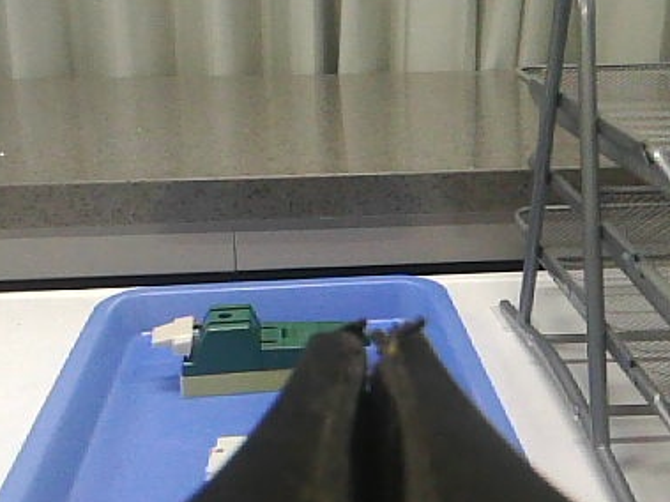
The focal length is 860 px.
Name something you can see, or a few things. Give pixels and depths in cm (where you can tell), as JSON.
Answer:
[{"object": "green block", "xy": [241, 349], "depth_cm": 56.5}, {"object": "grey counter", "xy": [152, 147]}]

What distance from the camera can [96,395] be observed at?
1.841 ft

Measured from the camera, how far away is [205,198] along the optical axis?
0.735 meters

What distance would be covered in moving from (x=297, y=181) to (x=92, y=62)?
26.07 inches

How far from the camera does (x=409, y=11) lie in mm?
1225

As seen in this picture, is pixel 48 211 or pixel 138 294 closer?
pixel 138 294

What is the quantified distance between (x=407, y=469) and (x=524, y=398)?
0.500 metres

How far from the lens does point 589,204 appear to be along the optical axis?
0.468 metres

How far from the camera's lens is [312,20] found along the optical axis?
4.031 feet

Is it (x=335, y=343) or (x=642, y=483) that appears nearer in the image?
(x=335, y=343)

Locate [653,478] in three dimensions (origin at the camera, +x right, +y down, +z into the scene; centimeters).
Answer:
(17.4, 12.3, 48.1)

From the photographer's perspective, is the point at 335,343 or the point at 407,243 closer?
the point at 335,343

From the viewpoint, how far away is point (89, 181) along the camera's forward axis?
0.730 metres

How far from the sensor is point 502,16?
4.073ft

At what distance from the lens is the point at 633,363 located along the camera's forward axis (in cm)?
44.5

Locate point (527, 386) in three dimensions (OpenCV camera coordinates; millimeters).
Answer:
(128, 89, 579)

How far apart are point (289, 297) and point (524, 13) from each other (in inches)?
29.87

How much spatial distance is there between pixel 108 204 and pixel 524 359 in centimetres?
36.3
